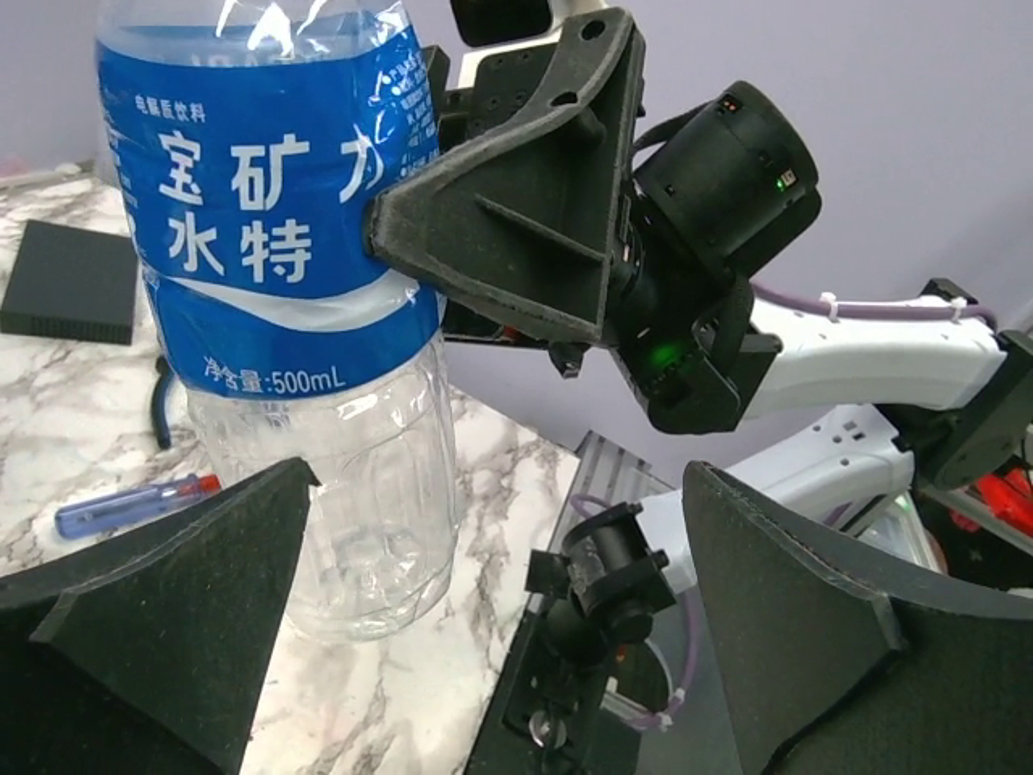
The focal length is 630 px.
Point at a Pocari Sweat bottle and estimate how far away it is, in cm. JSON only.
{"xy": [260, 117], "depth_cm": 10.9}
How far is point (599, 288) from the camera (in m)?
0.179
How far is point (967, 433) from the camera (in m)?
0.403
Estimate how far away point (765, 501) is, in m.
0.114
